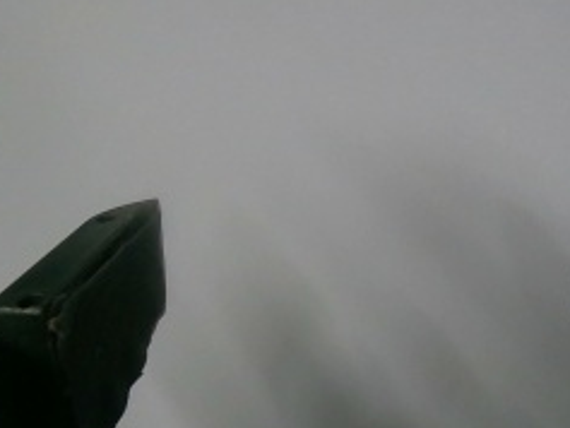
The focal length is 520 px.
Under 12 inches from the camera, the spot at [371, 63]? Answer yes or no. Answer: yes
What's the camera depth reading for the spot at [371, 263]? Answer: That's 5.9 inches.
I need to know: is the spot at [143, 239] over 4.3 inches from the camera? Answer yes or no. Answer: no
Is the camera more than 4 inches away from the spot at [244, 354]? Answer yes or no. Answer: yes
